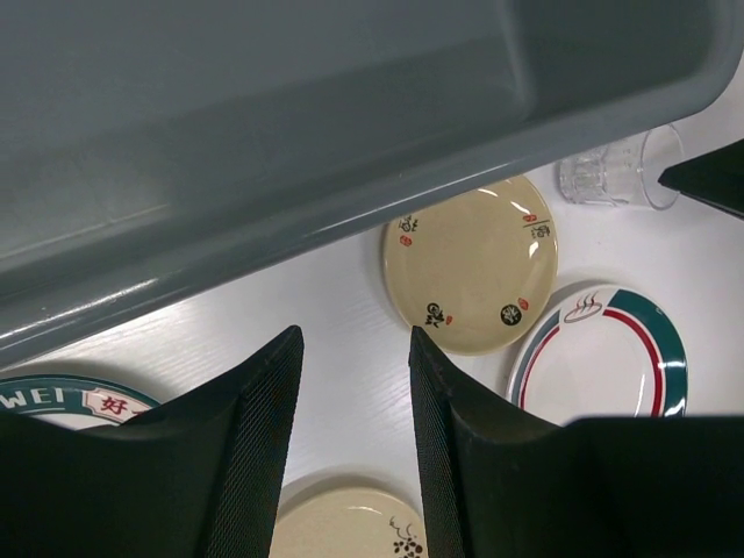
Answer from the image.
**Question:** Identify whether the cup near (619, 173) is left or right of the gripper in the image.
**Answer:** I'd say right.

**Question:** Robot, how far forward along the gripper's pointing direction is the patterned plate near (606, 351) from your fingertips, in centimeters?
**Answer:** 13.4 cm.

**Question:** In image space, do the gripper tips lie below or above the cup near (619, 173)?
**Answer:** In the photo, the gripper tips are below the cup near (619, 173).

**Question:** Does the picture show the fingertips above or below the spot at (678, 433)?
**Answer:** The fingertips appear above the spot at (678, 433) in the picture.

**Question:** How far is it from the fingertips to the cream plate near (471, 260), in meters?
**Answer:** approx 0.232 m

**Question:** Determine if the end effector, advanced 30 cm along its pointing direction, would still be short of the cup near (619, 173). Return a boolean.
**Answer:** False

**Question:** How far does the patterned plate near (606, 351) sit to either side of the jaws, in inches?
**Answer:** Should be 8.6 in right.

